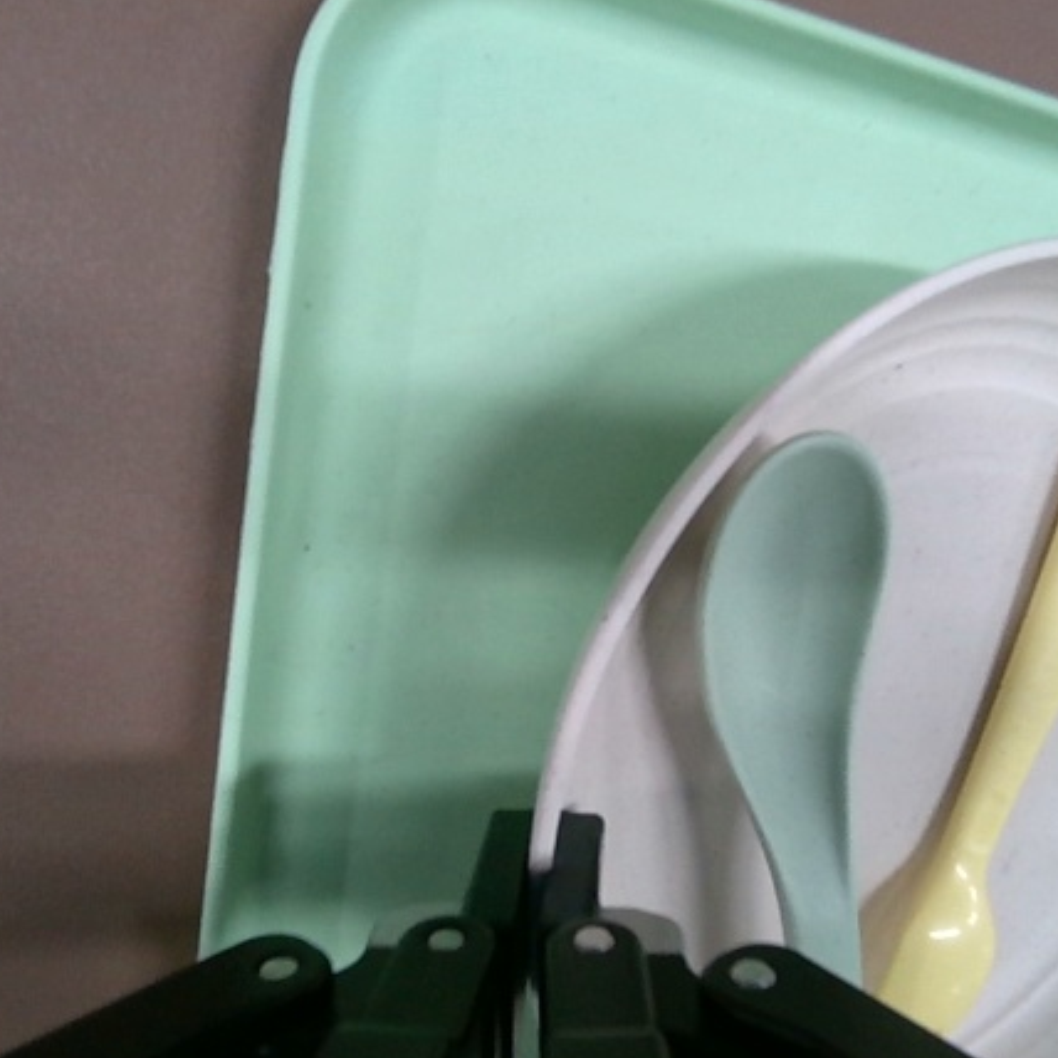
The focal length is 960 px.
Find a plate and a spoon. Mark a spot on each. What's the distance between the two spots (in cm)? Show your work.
Plate: at (977, 379), depth ≈ 19.1 cm
Spoon: at (797, 552), depth ≈ 18.0 cm
Offset in the image plane ≈ 5.2 cm
Depth offset = 19.1 − 18.0 = 1.1 cm
Distance = √(offset in the image plane² + depth offset²) = √(5.2² + 1.1²) = 5.3 cm
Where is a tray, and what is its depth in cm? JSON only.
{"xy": [587, 174], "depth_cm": 16.8}
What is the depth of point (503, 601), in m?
0.18
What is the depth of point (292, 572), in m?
0.16
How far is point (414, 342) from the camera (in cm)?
16.3
